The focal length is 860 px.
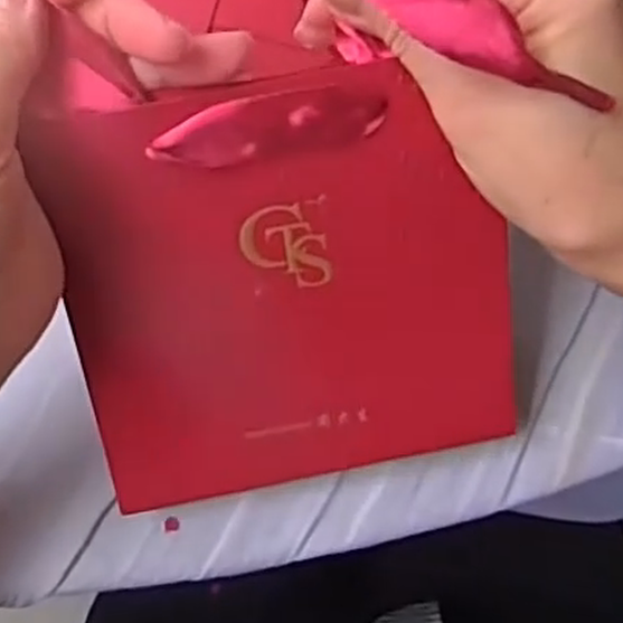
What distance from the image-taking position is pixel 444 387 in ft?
0.962

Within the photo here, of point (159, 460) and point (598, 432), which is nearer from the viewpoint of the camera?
point (159, 460)

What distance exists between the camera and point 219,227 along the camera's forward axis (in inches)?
10.05

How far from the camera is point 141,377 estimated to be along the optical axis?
10.92 inches

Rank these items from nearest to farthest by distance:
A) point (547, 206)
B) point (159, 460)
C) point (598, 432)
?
point (547, 206), point (159, 460), point (598, 432)

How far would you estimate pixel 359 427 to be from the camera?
29.8 centimetres

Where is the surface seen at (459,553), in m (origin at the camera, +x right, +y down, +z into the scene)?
(0.080, 0.131, 0.478)

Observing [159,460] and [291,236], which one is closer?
[291,236]

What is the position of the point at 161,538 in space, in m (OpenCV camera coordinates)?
(-0.054, 0.081, 0.309)

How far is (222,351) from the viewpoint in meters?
0.279

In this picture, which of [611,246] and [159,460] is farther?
[159,460]

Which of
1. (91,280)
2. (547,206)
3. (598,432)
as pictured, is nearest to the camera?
(547,206)

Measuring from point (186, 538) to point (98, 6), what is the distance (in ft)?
0.603

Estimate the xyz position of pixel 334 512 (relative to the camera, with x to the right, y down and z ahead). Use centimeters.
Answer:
(0.8, 7.2, 31.4)

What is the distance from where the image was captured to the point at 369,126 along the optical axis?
0.246m

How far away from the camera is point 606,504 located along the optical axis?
0.464 metres

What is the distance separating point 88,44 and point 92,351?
9.5cm

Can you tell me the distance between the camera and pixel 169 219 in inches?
9.90

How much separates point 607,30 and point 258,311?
12.8 centimetres

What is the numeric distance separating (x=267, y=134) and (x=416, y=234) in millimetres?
57

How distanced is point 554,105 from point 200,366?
13.5 centimetres

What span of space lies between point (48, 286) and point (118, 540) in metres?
0.110

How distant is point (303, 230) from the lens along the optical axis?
26.0cm
